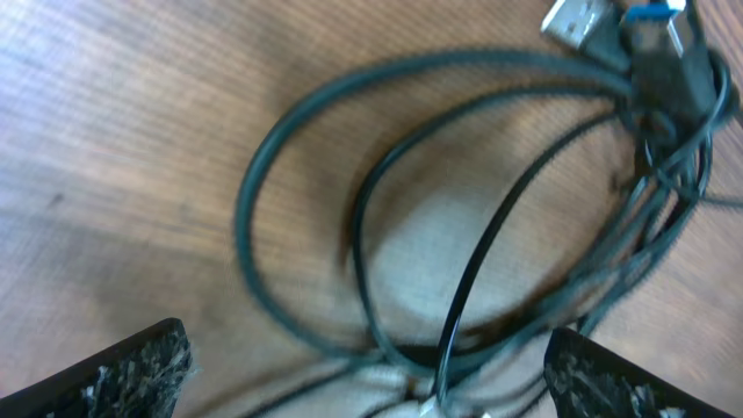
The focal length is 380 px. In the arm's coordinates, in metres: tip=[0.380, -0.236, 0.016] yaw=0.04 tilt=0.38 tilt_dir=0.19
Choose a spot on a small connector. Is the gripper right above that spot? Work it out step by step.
Small connector: pixel (582, 21)
Spot straight below the gripper: (339, 287)
Offset right in the image ≈ 0.074 m
Offset up in the image ≈ 0.077 m
Image right, in the arm's axes = (cos(yaw), sin(yaw)) = (cos(0.04), sin(0.04)) = (0.999, 0.040)
Image up, in the arm's axes = (-sin(yaw), cos(yaw)) = (-0.040, 0.999)
Move = offset right × image right + offset up × image up = 0.074 × (0.999, 0.040) + 0.077 × (-0.040, 0.999) = (0.071, 0.080) m
Target = tip + move = (0.380, -0.236) + (0.071, 0.080) = (0.451, -0.156) m
Length of the move = √(0.071² + 0.080²) = 0.107 m
Lined up (within 0.02 m)? 0.107 ≥ 0.02, so no
